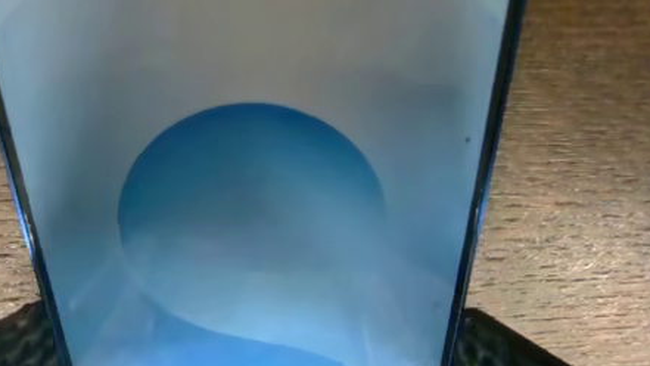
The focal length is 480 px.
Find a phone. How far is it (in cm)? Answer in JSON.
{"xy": [246, 50], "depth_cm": 6.6}
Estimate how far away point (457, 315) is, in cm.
8.7
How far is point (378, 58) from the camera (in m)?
0.067
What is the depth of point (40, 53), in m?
0.066
